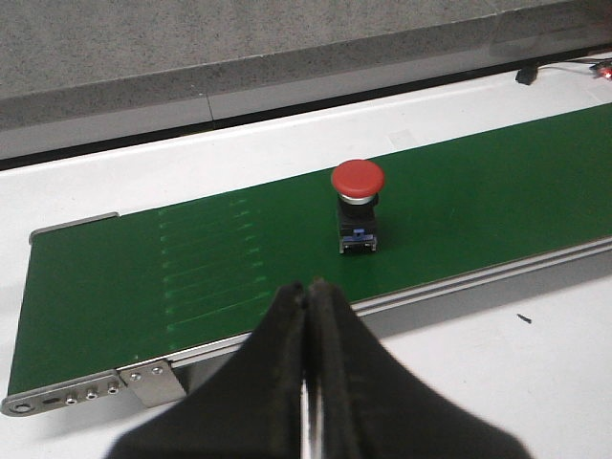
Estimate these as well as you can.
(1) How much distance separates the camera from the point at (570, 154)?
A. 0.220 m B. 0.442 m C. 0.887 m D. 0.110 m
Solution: B
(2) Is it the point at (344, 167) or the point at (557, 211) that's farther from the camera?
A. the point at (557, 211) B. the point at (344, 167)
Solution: A
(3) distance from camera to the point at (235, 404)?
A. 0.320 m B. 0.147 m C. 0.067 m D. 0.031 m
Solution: C
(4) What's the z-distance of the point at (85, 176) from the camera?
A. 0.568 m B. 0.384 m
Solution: A
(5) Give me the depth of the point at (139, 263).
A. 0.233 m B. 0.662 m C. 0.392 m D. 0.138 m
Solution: C
